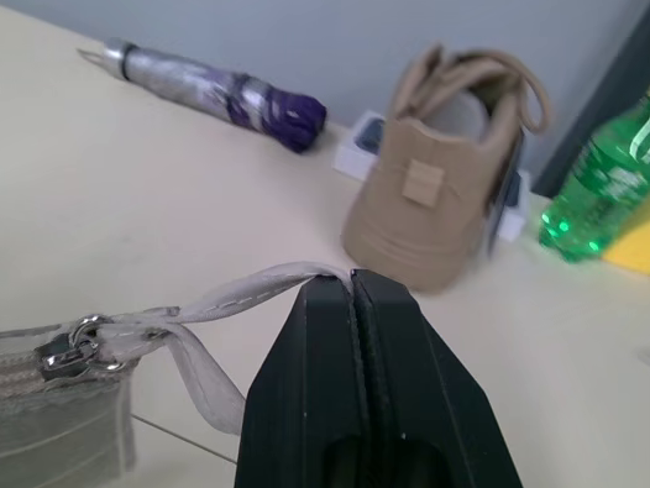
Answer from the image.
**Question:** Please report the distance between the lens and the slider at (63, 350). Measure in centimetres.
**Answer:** 11.5 centimetres

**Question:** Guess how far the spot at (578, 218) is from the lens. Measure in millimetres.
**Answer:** 424 millimetres

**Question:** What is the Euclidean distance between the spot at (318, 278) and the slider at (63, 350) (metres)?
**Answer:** 0.069 metres

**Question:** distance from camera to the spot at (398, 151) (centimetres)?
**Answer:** 31.2 centimetres

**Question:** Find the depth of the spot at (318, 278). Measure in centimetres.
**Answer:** 9.1 centimetres

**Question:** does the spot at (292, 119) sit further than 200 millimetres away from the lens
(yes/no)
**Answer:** yes

